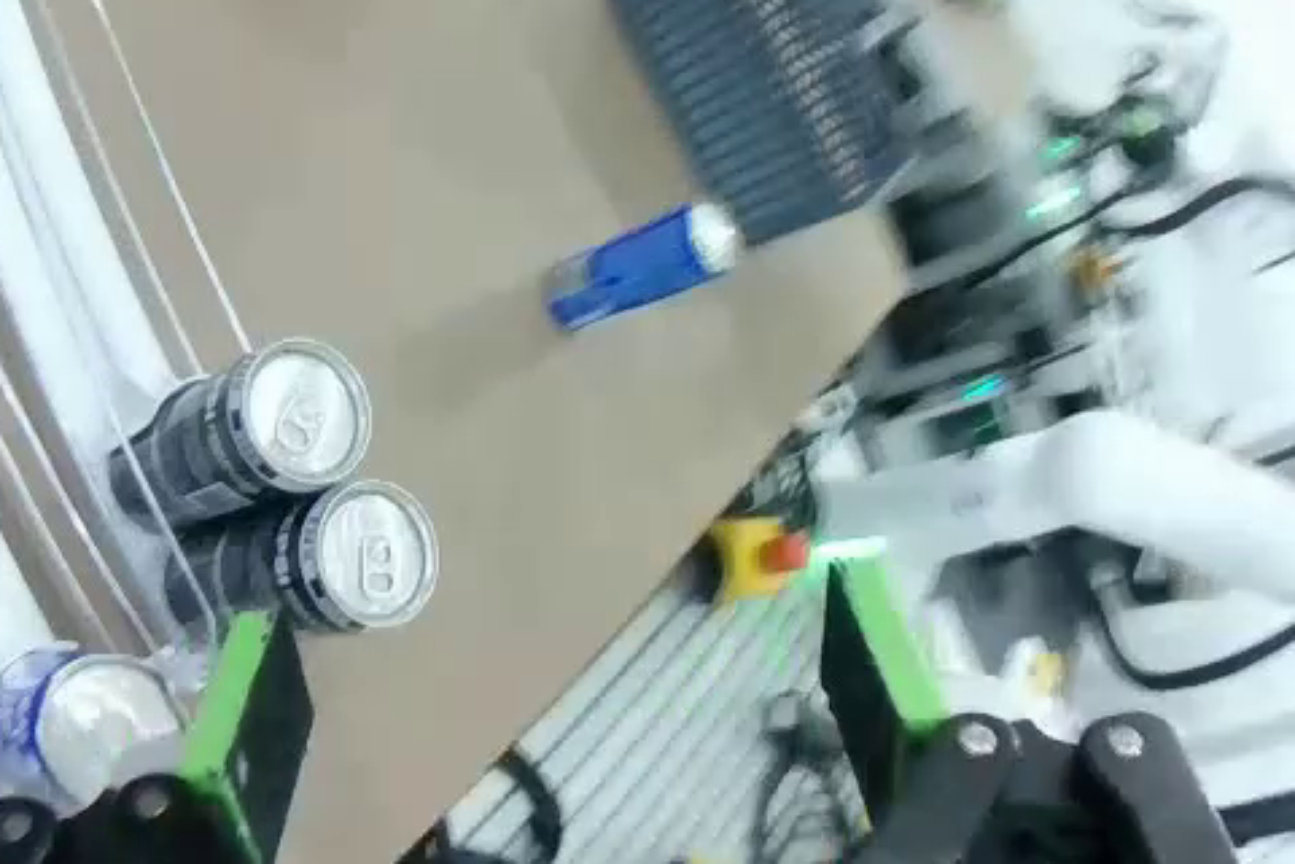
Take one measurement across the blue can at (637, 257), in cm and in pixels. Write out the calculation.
Actual span ~ 5.0 cm
Edges: (626, 232), (657, 301)
Apparent span = sqrt((657 - 626)**2 + (301 - 232)**2) = 76 px
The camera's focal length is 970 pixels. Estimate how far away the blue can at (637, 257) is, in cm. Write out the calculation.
Depth = focal length * actual span / apparent span = 970 * 5.0 / 76 = 63.8 cm
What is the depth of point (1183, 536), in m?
0.795
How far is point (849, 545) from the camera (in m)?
1.054
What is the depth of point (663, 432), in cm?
73.2
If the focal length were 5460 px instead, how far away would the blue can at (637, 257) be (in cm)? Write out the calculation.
Depth = focal length * actual span / apparent span = 5460 * 5.0 / 76 = 359.2 cm
